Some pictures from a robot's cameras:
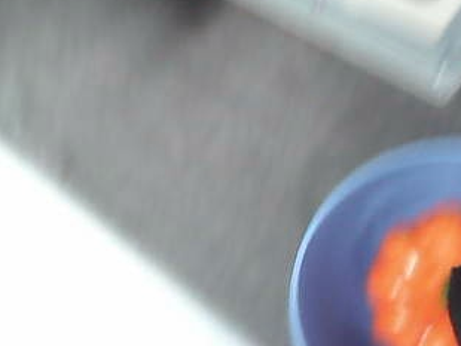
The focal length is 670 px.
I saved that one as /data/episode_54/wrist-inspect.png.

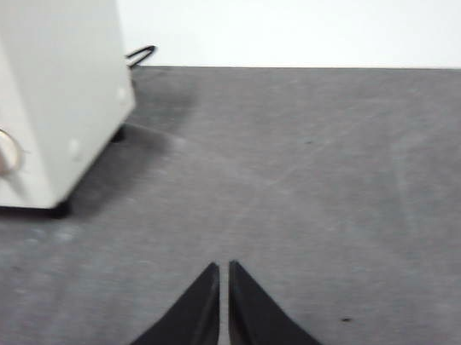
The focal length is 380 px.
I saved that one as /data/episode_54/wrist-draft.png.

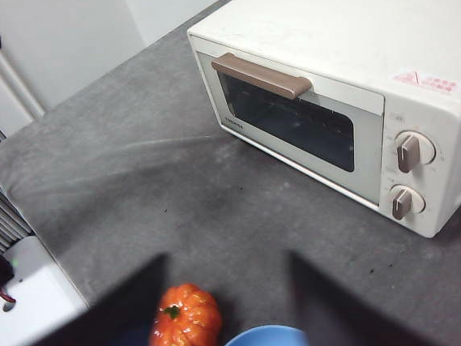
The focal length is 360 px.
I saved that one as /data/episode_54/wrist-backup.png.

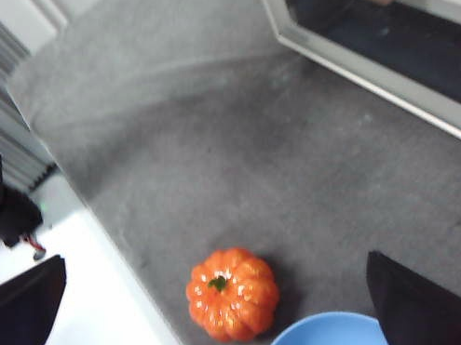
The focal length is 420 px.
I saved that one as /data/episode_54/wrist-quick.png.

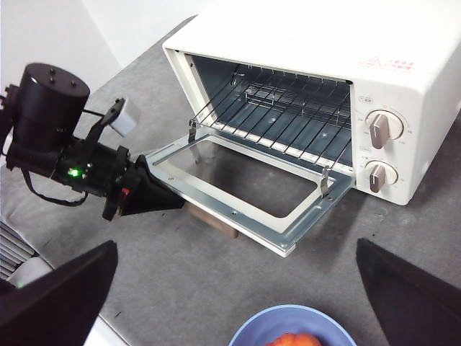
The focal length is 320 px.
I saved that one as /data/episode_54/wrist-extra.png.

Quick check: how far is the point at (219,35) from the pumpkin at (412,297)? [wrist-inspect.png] around 8.1 in
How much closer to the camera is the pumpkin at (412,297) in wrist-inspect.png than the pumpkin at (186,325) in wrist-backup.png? 3.7 in
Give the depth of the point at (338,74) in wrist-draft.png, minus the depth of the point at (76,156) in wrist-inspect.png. 8.5 in
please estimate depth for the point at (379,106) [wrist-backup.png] around 13.0 in
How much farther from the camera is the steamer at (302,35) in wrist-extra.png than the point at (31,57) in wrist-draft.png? 4.7 in
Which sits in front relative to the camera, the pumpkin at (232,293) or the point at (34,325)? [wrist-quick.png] the point at (34,325)
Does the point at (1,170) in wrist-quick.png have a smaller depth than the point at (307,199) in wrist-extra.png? no
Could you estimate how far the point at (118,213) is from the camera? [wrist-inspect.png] around 15.9 in
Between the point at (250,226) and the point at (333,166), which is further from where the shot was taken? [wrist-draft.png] the point at (333,166)
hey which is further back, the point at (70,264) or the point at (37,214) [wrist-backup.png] the point at (37,214)
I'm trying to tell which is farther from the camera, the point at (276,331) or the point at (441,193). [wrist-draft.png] the point at (441,193)
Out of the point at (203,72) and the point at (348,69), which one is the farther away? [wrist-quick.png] the point at (203,72)
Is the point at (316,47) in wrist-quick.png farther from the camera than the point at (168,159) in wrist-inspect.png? yes
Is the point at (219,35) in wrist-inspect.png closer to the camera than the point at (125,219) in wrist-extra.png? yes
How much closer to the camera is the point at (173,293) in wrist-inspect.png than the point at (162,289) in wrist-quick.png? 2.6 in
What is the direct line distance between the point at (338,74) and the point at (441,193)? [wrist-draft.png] around 13.4 in
